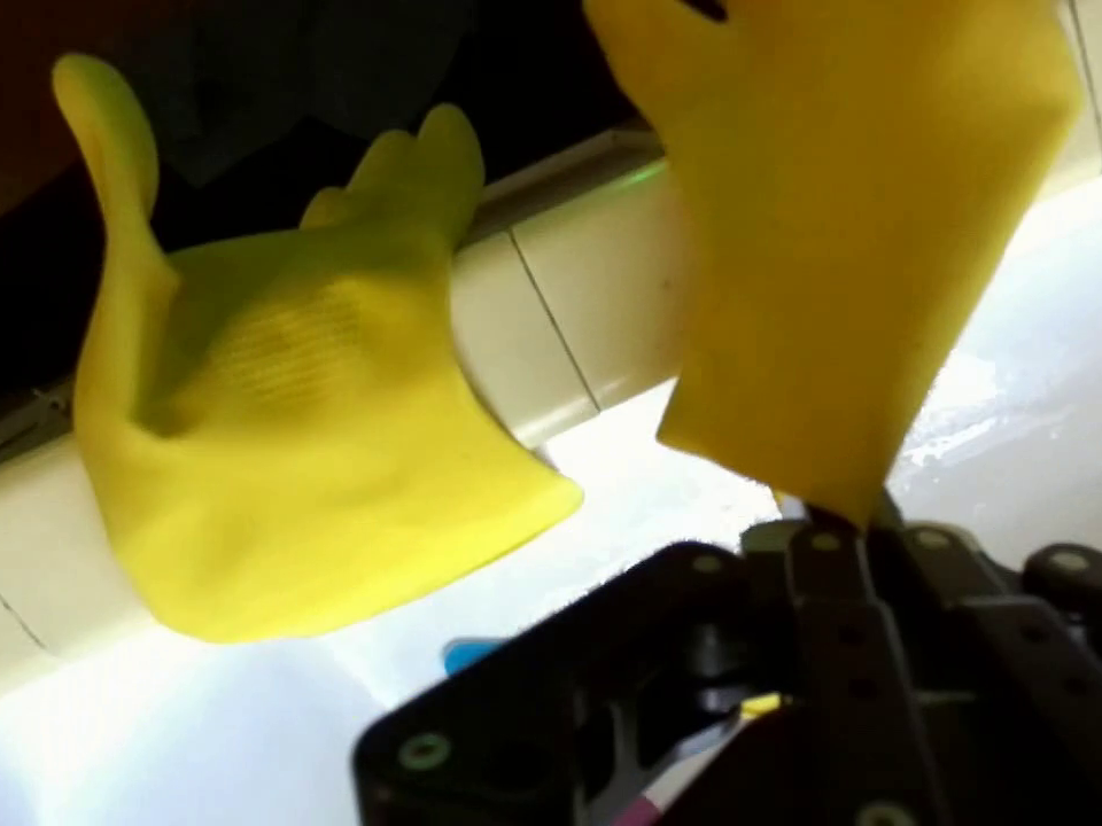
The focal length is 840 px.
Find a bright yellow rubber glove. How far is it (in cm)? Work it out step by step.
Location: (315, 483)
Edge pixels: (77, 379), (449, 269)
Span in the image = sqrt((449 - 77)**2 + (379 - 269)**2) = 388 px
Actual span ~ 9.2 cm
Distance from the camera = focal length * actual span / span in the image = 840 * 9.2 / 388 = 19.9 cm
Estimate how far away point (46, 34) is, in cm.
91.3
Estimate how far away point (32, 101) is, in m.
0.936
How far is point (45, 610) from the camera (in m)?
0.214
